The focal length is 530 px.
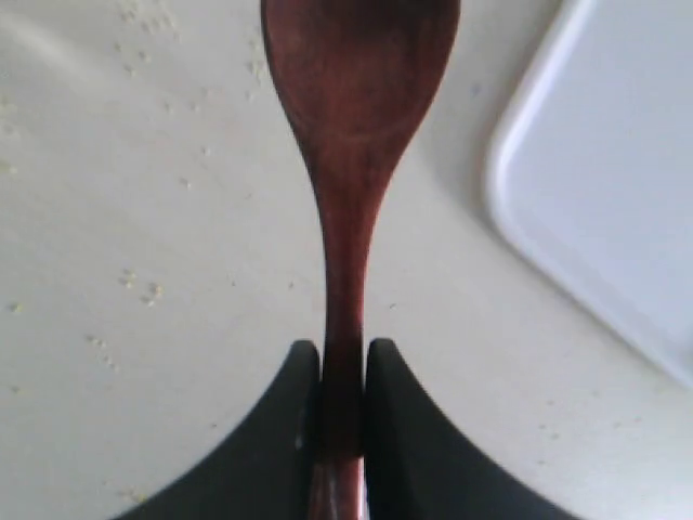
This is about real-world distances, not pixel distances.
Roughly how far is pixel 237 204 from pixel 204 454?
91mm

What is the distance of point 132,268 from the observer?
7.18 inches

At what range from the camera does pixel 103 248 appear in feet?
0.587

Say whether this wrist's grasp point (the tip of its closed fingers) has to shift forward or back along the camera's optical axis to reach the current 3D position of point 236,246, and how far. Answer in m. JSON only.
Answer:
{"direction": "forward", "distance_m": 0.075}

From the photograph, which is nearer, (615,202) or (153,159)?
(153,159)

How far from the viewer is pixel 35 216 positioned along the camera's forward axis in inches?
6.72

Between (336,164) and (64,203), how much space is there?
0.115 meters

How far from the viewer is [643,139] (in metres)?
0.270

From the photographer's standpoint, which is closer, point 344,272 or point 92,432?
point 344,272

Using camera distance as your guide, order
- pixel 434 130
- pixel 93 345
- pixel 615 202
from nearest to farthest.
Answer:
1. pixel 93 345
2. pixel 434 130
3. pixel 615 202

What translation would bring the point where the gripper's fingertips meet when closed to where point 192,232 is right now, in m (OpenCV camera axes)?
(-0.053, -0.034, 0.069)

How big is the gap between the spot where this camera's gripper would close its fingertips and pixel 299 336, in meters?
0.088

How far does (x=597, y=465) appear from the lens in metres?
0.265

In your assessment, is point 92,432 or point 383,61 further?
point 92,432

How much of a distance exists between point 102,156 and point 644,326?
262mm

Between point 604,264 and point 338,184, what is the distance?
20.9cm

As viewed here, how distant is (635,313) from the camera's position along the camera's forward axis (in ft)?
0.892

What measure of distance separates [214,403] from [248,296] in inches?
1.59

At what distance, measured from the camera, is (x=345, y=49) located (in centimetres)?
9.9

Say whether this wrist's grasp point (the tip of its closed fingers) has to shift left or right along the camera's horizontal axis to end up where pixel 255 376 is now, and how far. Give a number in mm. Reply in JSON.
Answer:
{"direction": "left", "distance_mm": 33}

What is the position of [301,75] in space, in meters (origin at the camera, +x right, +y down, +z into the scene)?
(-0.008, -0.030, 0.099)

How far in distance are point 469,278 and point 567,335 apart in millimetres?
63

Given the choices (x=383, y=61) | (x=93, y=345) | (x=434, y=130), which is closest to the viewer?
(x=383, y=61)

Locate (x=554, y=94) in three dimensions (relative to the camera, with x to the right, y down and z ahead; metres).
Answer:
(0.097, -0.066, 0.247)

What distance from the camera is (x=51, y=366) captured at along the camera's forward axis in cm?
17.5

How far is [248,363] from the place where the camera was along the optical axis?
0.199 meters

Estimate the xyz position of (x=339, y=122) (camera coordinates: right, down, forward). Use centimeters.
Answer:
(-0.1, -2.2, 10.0)
